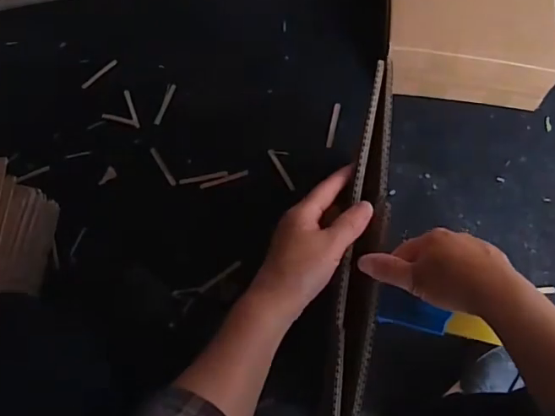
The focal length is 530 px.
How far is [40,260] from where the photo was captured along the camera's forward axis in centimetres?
74.1

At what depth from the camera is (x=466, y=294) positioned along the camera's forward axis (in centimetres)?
34.4

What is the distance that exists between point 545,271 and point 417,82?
340 millimetres

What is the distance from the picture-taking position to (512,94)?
0.71 m

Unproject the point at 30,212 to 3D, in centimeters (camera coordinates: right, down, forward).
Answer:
(-36.3, -0.2, 70.7)

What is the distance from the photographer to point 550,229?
0.71 meters

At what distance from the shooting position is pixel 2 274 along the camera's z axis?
2.152ft

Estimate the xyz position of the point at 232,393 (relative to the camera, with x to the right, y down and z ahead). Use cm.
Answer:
(-3.4, 13.2, 36.0)

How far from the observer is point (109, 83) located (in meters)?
0.84

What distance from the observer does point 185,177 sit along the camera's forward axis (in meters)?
0.80

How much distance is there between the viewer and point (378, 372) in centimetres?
72.0

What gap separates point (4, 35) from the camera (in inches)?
34.40

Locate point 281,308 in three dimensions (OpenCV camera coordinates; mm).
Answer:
(3, 77, 395)
